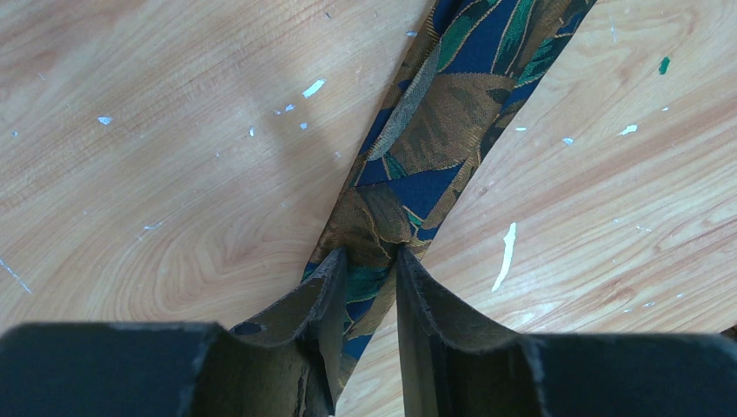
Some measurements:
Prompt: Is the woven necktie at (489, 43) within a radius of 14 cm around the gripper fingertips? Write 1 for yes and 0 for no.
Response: 1

